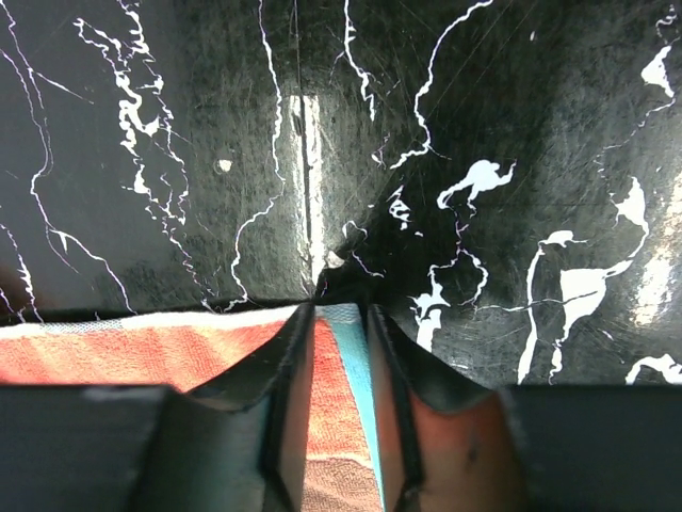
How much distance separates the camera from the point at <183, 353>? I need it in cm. Somewhere near 18.2 cm.
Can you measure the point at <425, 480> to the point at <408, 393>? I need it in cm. Roughly 1.6 cm in a straight line.
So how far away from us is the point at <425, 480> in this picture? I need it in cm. Its depth is about 6.2 cm.
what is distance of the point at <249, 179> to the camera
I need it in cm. Maybe 14.0 cm.
